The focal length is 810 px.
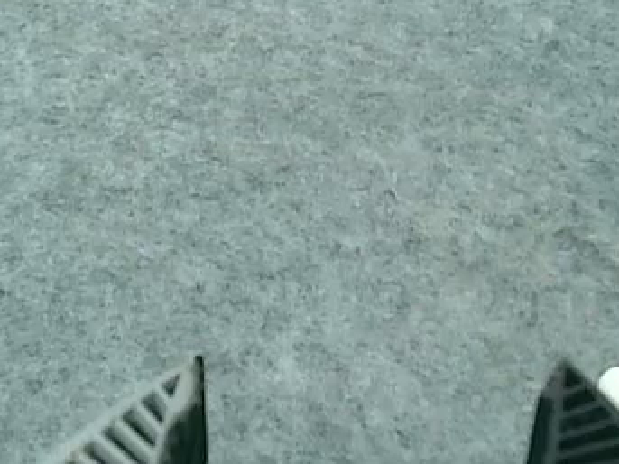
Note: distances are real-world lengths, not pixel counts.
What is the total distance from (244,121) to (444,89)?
0.07 metres

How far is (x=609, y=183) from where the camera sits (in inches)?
9.59

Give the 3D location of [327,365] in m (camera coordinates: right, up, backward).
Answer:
(0.005, -0.033, -0.201)

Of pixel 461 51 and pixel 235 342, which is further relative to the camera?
pixel 461 51

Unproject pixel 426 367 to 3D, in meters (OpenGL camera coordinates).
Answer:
(0.029, -0.034, -0.202)

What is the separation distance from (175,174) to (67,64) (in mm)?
56

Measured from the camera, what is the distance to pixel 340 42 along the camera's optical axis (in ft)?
0.89

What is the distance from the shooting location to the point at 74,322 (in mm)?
203

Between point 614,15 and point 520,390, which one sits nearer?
point 520,390

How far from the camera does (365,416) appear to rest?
19.3cm

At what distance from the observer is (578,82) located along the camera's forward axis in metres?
0.27

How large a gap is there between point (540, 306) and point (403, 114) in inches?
2.96

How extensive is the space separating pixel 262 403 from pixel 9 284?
0.238 ft

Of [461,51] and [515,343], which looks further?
[461,51]

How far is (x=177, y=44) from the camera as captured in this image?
0.867 ft

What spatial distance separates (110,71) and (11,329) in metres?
0.09

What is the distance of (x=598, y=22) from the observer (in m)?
0.29

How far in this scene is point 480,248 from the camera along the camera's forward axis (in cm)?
22.5

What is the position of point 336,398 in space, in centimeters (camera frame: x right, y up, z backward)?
(0.7, -4.0, -19.6)

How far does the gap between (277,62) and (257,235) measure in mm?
69

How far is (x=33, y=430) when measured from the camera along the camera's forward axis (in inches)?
7.28
